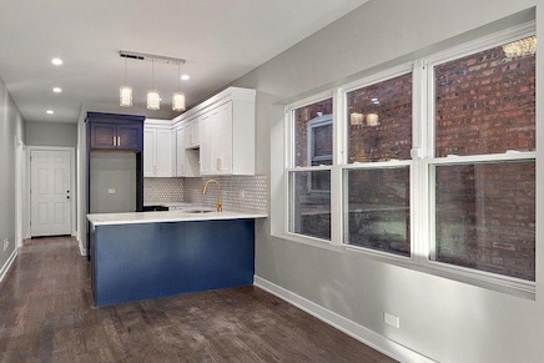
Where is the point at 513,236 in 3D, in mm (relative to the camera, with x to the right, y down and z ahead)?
(1379, 315, 2363)

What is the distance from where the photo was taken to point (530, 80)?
228 centimetres

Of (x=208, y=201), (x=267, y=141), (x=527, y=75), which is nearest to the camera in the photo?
(x=527, y=75)

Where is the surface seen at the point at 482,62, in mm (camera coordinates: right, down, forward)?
(1301, -746, 2518)

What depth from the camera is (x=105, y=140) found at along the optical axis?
592cm

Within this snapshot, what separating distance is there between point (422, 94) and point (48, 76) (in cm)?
446

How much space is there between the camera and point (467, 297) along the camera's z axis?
2393mm

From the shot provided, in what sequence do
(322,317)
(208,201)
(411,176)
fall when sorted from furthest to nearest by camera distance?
(208,201) → (322,317) → (411,176)

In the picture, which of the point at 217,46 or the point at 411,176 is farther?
the point at 217,46

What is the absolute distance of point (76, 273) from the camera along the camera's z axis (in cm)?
495

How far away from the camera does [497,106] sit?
243 centimetres

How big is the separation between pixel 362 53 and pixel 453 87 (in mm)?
740

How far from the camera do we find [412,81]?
2893 millimetres

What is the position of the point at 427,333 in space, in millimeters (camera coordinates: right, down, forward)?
(1003, 998, 2626)

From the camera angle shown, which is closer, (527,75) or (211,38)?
(527,75)

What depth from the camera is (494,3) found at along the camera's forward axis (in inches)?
88.0

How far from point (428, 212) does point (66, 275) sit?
454 cm

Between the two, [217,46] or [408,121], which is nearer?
[408,121]

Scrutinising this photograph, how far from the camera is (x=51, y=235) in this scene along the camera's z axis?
8125mm

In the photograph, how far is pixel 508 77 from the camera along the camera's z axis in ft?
7.83

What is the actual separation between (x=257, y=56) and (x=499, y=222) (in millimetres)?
2864

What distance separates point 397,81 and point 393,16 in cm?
48

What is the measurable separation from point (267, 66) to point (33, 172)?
21.1 ft
